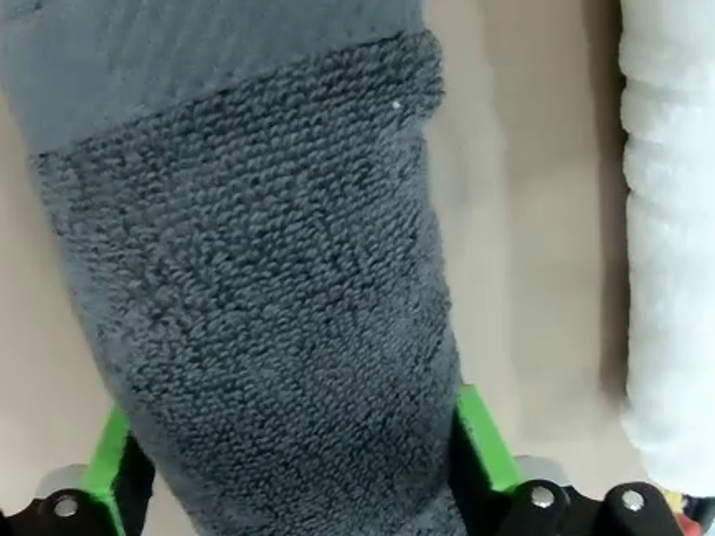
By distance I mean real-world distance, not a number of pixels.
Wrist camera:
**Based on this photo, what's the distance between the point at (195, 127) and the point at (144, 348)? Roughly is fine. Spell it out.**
Four centimetres

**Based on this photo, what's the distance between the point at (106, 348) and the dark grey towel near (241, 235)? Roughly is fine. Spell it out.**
Three centimetres

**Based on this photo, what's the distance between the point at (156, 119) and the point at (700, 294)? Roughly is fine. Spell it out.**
Eighteen centimetres

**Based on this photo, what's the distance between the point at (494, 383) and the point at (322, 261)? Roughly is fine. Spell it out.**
Fifteen centimetres

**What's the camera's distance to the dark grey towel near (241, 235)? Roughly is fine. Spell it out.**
Eight centimetres

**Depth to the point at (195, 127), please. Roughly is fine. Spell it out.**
Eight centimetres

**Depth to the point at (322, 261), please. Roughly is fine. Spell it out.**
Nine centimetres

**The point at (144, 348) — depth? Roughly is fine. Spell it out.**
Nine centimetres

